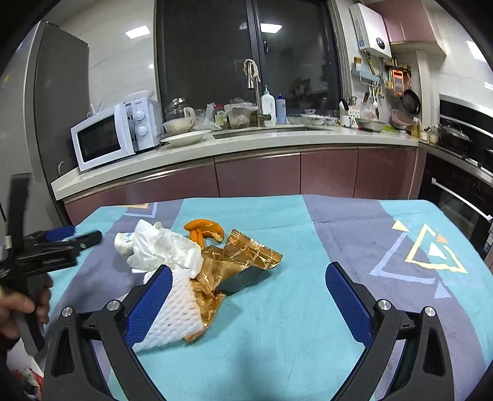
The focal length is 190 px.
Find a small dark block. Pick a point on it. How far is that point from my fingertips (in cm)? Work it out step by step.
Where the fingertips would meet: pixel (248, 265), depth ≈ 12.9 cm
Small dark block: pixel (243, 279), depth ≈ 20.3 cm
Ahead = object depth − fingertip depth = 20.3 − 12.9 = 7.4 cm
Right of the fingertips ≈ -0.6 cm
Down from the fingertips ≈ 3.7 cm
Straight-line distance = √(ahead² + right² + down²) = √(7.4² + (-0.6)² + 3.7²) = 8.3 cm
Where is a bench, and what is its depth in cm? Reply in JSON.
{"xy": [308, 308], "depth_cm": 17.7}
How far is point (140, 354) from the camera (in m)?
0.131
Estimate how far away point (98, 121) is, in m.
0.591
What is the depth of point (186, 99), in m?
0.970
